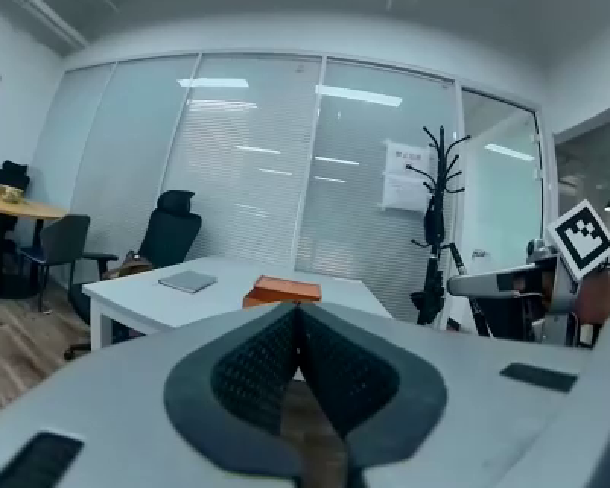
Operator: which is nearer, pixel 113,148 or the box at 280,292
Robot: the box at 280,292
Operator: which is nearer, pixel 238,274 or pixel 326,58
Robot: pixel 238,274
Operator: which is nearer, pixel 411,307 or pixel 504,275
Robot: pixel 504,275
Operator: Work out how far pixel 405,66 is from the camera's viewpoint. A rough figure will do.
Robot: 1.4 metres
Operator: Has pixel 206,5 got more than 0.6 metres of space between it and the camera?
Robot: yes
